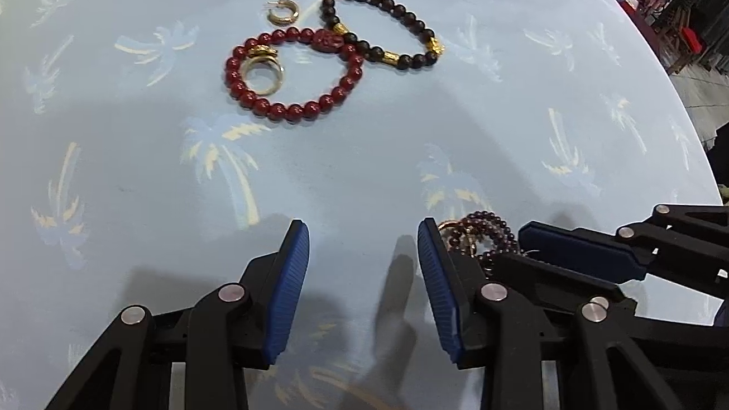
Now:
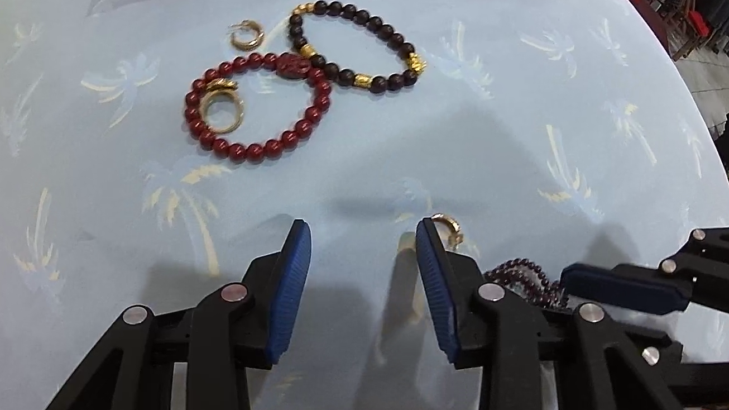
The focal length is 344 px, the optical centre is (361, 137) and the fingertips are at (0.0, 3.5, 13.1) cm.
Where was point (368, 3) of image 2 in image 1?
out of view
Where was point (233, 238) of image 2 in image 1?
[271, 189]
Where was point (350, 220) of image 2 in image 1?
[381, 177]
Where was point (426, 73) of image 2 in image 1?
[444, 56]
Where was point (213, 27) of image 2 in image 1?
[248, 3]
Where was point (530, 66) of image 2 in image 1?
[534, 58]
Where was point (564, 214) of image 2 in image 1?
[565, 185]
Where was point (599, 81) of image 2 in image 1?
[595, 76]
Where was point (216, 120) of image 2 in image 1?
[256, 84]
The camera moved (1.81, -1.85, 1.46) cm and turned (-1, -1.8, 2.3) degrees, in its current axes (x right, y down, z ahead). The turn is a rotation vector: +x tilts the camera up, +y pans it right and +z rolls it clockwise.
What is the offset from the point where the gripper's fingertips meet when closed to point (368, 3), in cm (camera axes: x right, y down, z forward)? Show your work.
Match in image 1: out of view, so can't triangulate
Depth by eye ~ 19.0 cm
Right of the camera ~ 0.4 cm
Down from the camera ~ -7.9 cm
From the fingertips = (right, down, depth) - fingertips = (0.4, -7.9, 19.0) - (0.0, 3.5, 13.1) = (0.4, -11.4, 5.9) cm
Between the fingers? no
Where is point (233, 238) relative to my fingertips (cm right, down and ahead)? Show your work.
Match in image 1: (271, 189)
Lens distortion: too large to triangulate
Depth by eye ~ 12.1 cm
Right of the camera ~ -4.9 cm
Down from the camera ~ 3.8 cm
From the fingertips = (right, down, depth) - fingertips = (-4.9, 3.8, 12.1) - (0.0, 3.5, 13.1) = (-4.9, 0.3, -1.0) cm
Between the fingers? maybe
